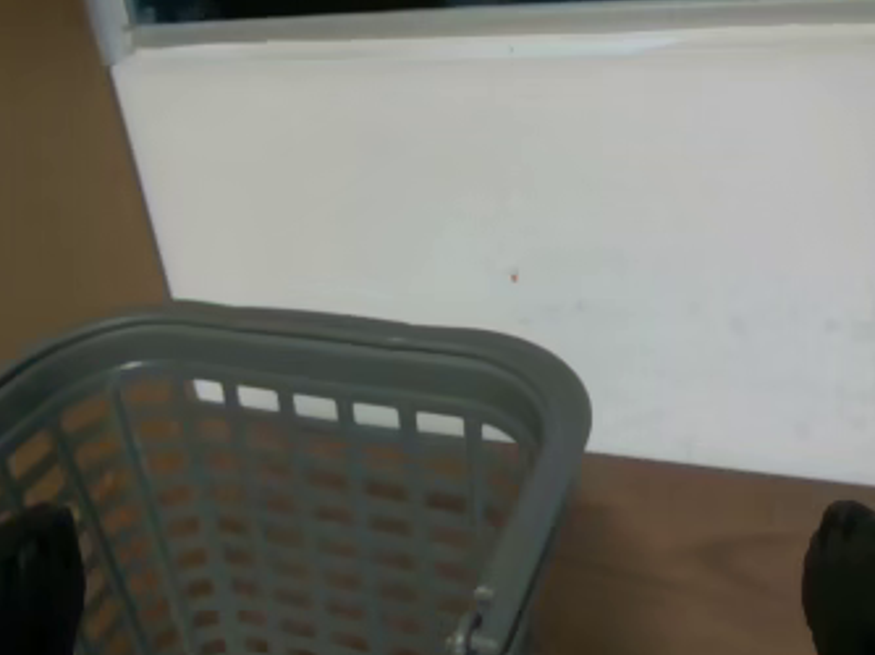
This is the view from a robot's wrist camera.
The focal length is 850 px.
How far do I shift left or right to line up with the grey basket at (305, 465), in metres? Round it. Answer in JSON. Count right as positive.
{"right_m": -0.07}

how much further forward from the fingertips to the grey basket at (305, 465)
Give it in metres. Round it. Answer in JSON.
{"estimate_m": 0.28}

